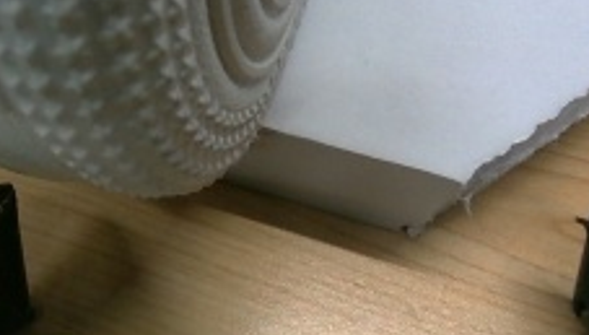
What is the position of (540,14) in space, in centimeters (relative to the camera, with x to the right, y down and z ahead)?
(5.0, -3.1, 12.0)

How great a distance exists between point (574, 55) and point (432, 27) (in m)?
0.027

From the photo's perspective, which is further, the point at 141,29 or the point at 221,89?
the point at 221,89

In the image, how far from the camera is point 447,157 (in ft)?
0.314

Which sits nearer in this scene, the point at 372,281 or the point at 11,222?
the point at 11,222

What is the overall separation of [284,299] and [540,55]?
0.221 feet

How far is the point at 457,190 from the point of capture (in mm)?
95

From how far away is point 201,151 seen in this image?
0.214ft

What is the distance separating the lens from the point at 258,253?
0.106 m

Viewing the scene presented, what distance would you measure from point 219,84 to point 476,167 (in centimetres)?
5.1

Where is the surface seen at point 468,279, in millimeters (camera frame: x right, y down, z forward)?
(31, 20, 106)

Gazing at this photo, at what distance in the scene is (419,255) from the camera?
108 mm

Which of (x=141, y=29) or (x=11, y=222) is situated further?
(x=11, y=222)

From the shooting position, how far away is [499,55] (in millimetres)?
112

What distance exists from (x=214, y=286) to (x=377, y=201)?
0.033 m

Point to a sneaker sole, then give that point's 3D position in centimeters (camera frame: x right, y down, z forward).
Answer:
[89, 3], at (-1.4, -1.2, 3.9)

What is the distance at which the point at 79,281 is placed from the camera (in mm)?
101

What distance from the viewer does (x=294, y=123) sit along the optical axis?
9.8 cm
